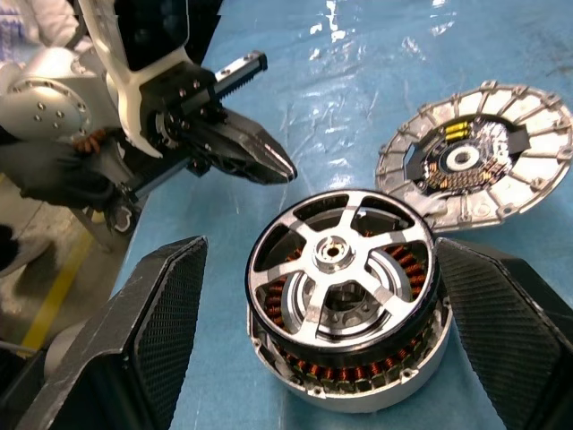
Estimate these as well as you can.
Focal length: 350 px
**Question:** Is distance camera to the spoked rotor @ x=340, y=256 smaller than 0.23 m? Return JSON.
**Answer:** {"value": true}

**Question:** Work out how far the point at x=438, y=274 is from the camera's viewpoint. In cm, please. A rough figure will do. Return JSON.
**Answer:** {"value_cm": 13}

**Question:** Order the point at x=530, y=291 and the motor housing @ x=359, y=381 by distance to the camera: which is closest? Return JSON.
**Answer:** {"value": "point at x=530, y=291"}

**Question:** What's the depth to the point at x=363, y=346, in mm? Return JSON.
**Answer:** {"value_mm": 134}

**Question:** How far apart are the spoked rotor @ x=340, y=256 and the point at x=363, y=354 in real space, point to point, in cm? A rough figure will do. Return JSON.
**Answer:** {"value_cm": 4}

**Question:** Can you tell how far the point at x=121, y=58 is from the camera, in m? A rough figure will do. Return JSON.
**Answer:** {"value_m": 0.19}

